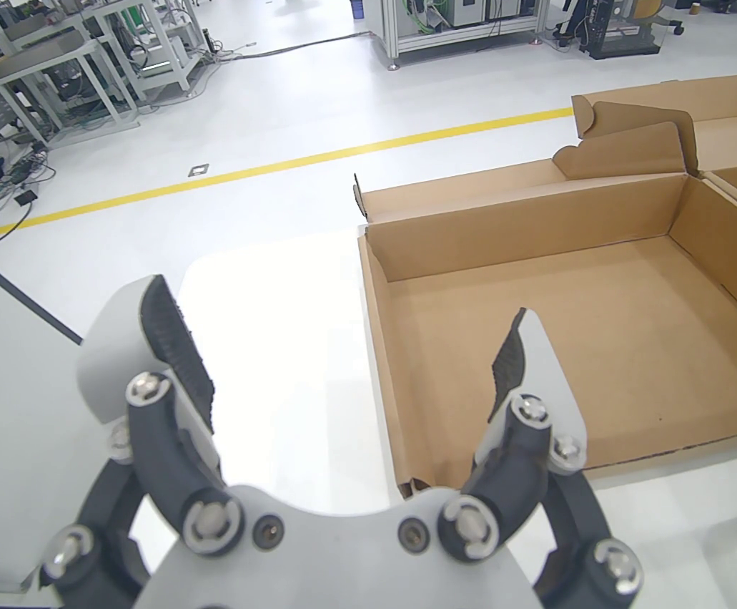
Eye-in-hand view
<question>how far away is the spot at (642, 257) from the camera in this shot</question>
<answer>about 34.4cm</answer>
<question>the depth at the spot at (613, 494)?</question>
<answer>about 22.7cm</answer>
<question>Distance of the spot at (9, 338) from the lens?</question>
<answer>about 39.6cm</answer>
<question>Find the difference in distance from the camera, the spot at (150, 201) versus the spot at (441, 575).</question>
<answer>about 186.0cm</answer>
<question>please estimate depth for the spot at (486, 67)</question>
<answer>about 244.0cm</answer>
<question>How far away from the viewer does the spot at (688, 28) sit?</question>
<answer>about 260.5cm</answer>
